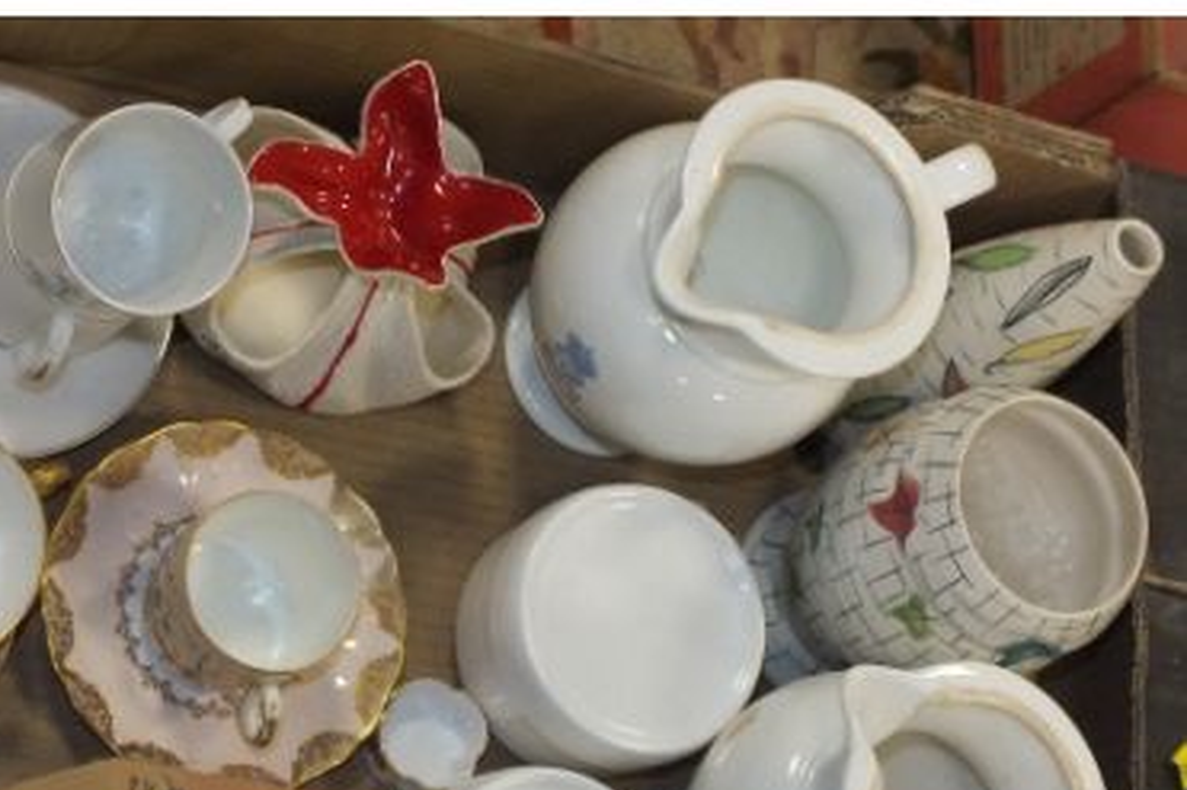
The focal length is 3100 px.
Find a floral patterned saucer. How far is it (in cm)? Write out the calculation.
Location: (132, 657)
Edge pixels: (87, 478), (347, 756)
Apparent span = sqrt((347 - 87)**2 + (756 - 478)**2) = 381 px
Actual span ~ 14.5 cm
Distance = focal length * actual span / apparent span = 3100 * 14.5 / 381 = 118.0 cm
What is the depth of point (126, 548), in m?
1.185
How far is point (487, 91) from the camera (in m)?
1.221
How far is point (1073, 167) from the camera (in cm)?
125.9
